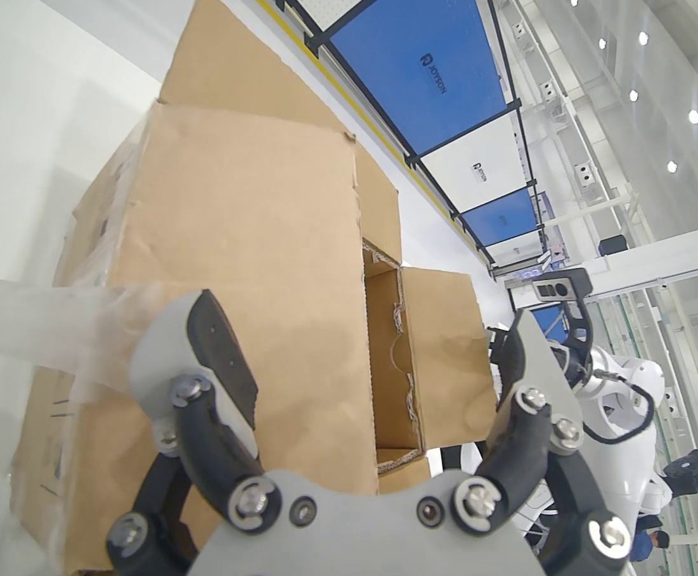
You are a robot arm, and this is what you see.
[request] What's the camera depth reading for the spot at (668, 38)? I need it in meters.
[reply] Approximately 4.82 m.
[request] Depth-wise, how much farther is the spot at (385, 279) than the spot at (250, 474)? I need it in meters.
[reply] Approximately 0.35 m.
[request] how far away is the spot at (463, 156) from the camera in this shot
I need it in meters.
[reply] Approximately 3.11 m.
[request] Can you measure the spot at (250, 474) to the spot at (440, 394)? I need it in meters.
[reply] Approximately 0.35 m.
